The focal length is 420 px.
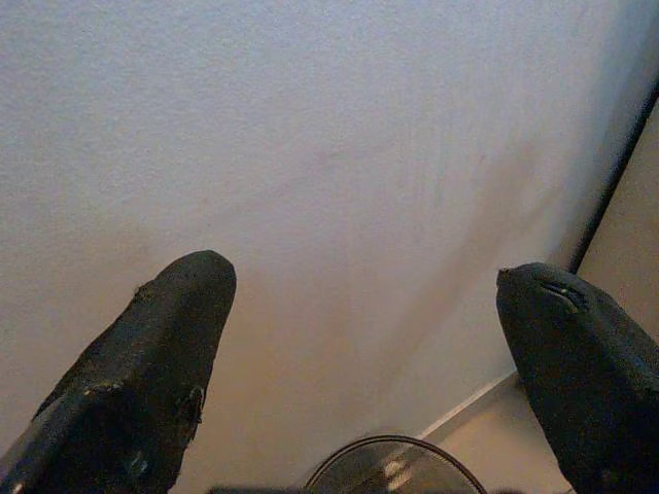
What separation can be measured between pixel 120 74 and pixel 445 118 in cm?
20.7

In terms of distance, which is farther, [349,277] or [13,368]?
[349,277]

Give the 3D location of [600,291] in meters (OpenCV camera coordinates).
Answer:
(0.051, 0.009, 0.079)

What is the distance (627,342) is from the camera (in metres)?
0.066

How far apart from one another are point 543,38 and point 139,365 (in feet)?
1.119

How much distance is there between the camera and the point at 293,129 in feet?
0.740

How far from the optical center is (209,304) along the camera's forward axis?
3.36 inches

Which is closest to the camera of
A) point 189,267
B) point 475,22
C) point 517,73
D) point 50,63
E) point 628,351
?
point 628,351

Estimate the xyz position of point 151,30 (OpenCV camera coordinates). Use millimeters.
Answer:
(-72, -85, 165)

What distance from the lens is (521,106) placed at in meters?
0.334

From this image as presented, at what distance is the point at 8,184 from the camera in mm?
166

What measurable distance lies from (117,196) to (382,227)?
0.631 feet

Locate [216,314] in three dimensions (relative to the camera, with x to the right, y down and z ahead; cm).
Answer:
(-2.5, 1.5, 9.0)

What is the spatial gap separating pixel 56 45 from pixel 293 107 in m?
0.104

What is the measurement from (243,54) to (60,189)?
9.9 centimetres

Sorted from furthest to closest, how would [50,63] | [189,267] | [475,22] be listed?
1. [475,22]
2. [50,63]
3. [189,267]

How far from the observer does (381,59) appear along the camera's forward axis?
232 millimetres

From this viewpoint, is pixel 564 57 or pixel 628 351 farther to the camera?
pixel 564 57

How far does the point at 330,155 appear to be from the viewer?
25.2 centimetres

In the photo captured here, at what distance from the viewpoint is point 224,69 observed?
18.8 cm

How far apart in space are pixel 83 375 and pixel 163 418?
0.046 ft

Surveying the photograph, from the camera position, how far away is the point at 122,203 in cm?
19.5
